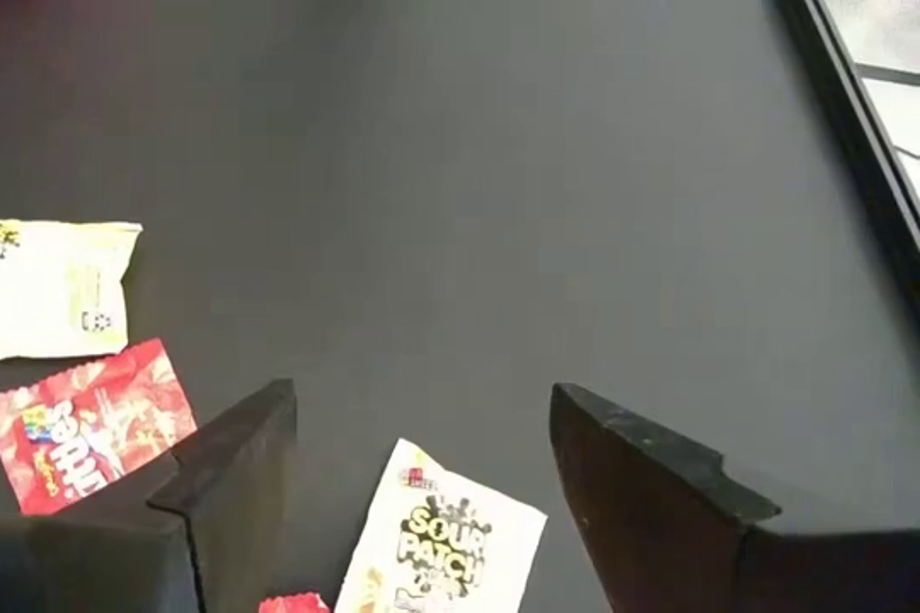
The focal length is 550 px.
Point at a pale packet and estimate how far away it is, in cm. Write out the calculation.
Location: (40, 266)
Endpoints: (31, 355), (54, 221)
Size in the image = sqrt((54 - 31)^2 + (355 - 221)^2) = 136 px
True size: about 6.2 cm
Distance from the camera = focal length * true size / size in the image = 550 * 6.2 / 136 = 25.1 cm
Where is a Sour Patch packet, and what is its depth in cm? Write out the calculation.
Location: (448, 542)
Endpoints: (367, 525), (526, 580)
Size in the image = sqrt((526 - 367)^2 + (580 - 525)^2) = 168 px
True size: about 7.2 cm
Distance from the camera = focal length * true size / size in the image = 550 * 7.2 / 168 = 23.6 cm
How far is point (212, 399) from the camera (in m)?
0.248
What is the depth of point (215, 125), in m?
0.308
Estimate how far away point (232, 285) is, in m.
0.272
